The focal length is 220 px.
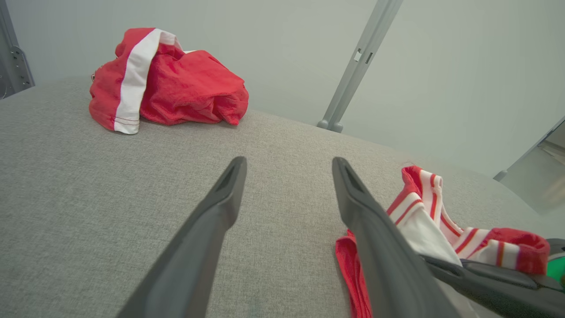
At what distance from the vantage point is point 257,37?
0.613 m

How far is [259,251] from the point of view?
19.4cm

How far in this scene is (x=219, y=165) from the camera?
26.0cm

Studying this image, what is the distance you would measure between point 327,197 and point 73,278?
0.245m

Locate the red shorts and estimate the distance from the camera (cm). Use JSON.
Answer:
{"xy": [176, 84], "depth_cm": 27.2}

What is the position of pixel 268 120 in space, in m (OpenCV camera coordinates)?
(-0.024, -0.058, 0.392)

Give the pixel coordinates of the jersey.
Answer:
(423, 221)

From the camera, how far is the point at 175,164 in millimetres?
242

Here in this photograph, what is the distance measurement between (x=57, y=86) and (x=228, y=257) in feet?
1.174

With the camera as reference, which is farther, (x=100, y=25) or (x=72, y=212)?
(x=100, y=25)

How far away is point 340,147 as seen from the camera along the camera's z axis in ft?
1.277

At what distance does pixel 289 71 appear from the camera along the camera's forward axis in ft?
2.249

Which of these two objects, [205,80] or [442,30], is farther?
[442,30]

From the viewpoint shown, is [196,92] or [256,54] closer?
[196,92]

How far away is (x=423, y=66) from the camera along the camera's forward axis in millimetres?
681

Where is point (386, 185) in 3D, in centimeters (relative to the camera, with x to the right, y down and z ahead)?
(16.1, 5.2, 33.0)

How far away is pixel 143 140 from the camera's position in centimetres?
25.7

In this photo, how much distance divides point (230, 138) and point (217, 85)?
0.075 m

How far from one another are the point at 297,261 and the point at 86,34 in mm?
764
